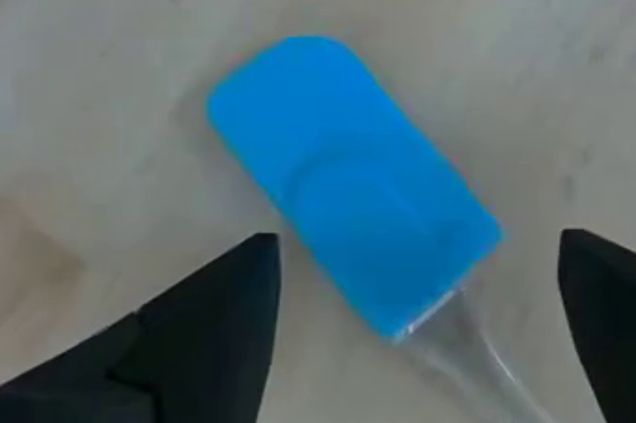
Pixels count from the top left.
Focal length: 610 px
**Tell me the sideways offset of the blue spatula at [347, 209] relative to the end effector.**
For the blue spatula at [347, 209]: 1.6 centimetres to the left.

